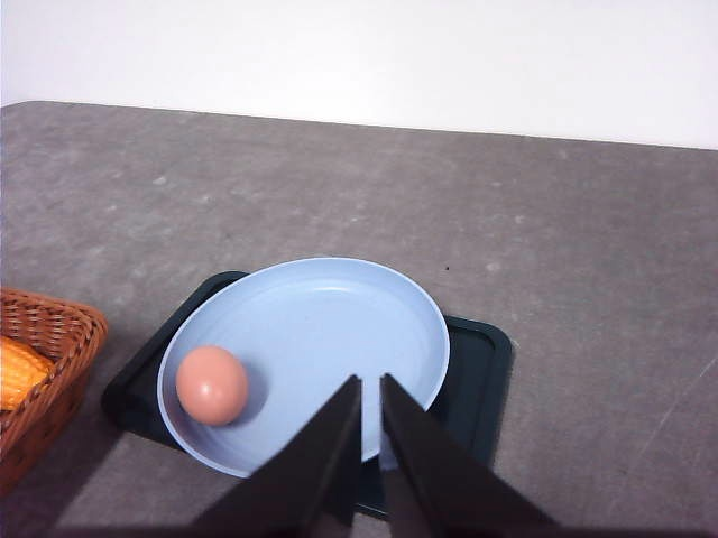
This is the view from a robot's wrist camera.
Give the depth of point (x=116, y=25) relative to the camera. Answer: 0.738 m
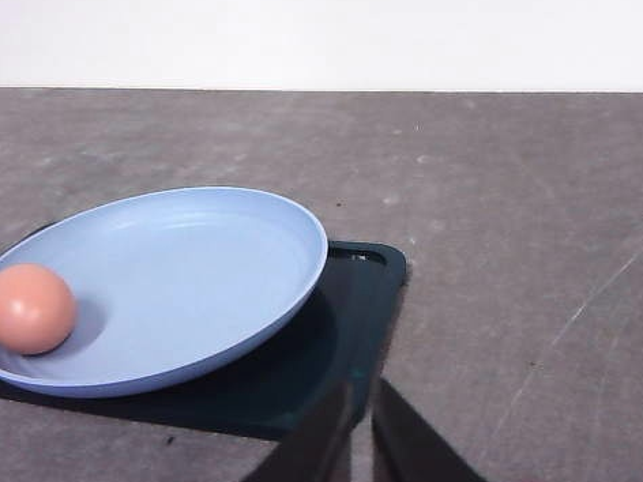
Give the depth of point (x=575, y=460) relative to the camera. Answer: 0.256 m
